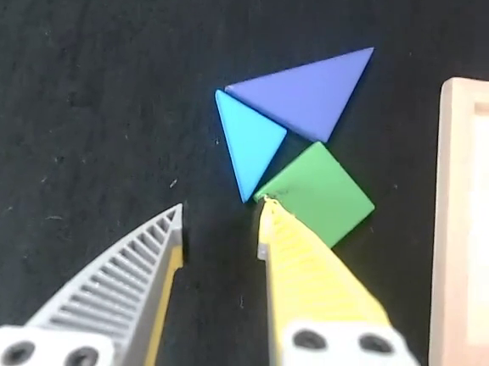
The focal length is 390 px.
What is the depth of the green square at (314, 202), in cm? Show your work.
True span ≈ 3.5 cm
Edges: (285, 168), (343, 235)
Span in the image = √((343 - 285)² + (235 - 168)²) = 89 px
Distance = focal length · true span / span in the image = 390 · 3.5 / 89 = 15.3 cm
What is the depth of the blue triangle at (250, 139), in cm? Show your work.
True span ≈ 2.5 cm
Edges: (227, 146), (286, 131)
Span in the image = √((286 - 227)² + (146 - 131)²) = 61 px
Distance = focal length · true span / span in the image = 390 · 2.5 / 61 = 16.0 cm
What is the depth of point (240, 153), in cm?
15.9
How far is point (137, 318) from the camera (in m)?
0.082
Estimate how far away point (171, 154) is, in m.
0.163
